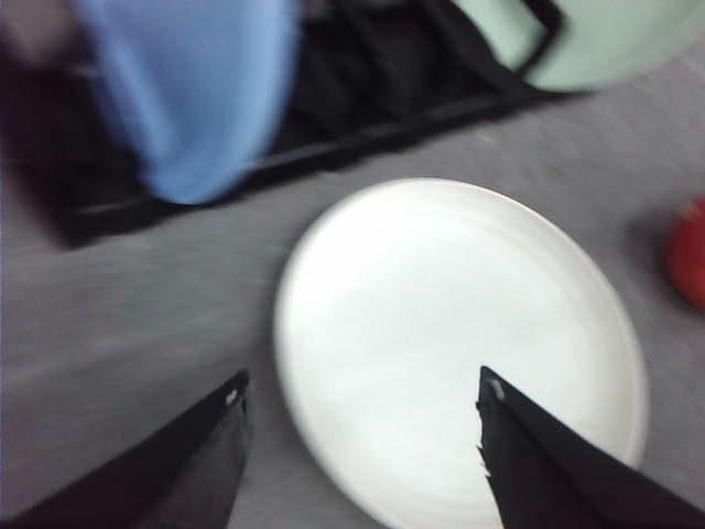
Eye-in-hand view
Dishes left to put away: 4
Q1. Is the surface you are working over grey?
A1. Yes, the surface is grey.

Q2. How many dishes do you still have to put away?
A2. I still have 4 dishes to put away.

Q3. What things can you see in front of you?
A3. Plates, a black rack, a red round object

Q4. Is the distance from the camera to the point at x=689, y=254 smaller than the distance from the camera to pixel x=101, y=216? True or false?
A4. False

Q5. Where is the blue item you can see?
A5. In the black rack

